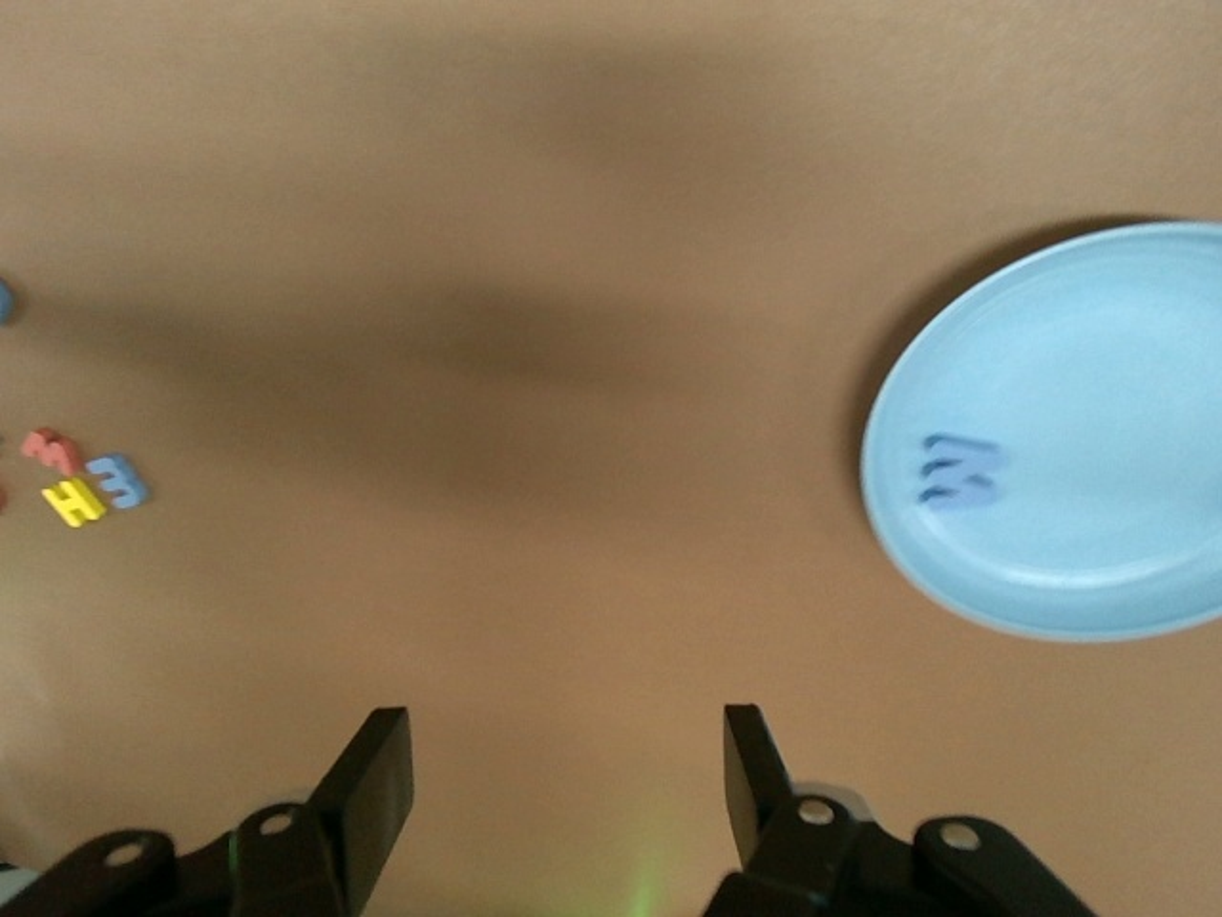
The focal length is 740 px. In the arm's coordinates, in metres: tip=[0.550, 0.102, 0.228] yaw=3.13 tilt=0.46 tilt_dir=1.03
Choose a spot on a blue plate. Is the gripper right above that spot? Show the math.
Blue plate: at (1041, 453)
Where the gripper would land: (700, 362)
Offset right in the image ≈ 0.159 m
Offset up in the image ≈ -0.030 m
Image right, in the arm's axes = (cos(yaw), sin(yaw)) = (cos(3.13), sin(3.13)) = (-1.000, 0.012)
Image up, in the arm's axes = (-sin(yaw), cos(yaw)) = (-0.012, -1.000)
Move = offset right · image right + offset up · image up = 0.159 · (-1.000, 0.012) + (-0.030) · (-0.012, -1.000) = (-0.159, 0.032) m
Target = tip + move = (0.550, 0.102) + (-0.159, 0.032) = (0.391, 0.134) m
Distance to move = √((-0.159)² + 0.032²) = 0.162 m
Lined up (within 0.02 m)? 0.162 ≥ 0.02, so no
